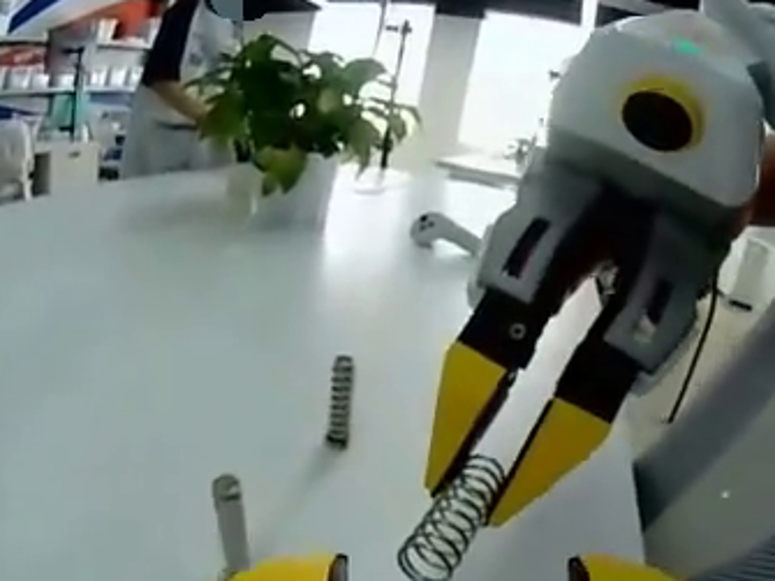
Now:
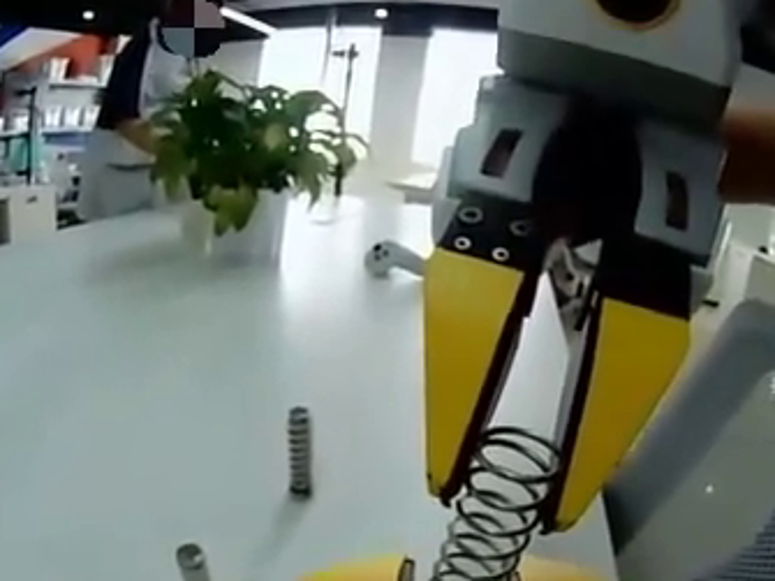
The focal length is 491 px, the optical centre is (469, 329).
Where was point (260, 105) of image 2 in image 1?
[315, 70]
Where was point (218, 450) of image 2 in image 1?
[256, 396]
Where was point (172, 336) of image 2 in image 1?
[214, 288]
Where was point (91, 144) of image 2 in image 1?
[135, 105]
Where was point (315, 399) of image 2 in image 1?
[358, 352]
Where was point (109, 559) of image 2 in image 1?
[137, 493]
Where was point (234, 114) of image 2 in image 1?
[290, 76]
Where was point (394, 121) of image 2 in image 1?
[442, 100]
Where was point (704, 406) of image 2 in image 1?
[740, 389]
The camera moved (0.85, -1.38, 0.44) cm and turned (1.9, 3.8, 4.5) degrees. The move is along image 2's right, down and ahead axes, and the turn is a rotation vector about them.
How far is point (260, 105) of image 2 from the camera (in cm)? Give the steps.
In image 1: (315, 70)
Lens distortion: too large to triangulate
Estimated depth: about 67.3 cm
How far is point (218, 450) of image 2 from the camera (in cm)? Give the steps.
In image 1: (256, 396)
Lens distortion: too large to triangulate
Estimated depth: about 29.6 cm
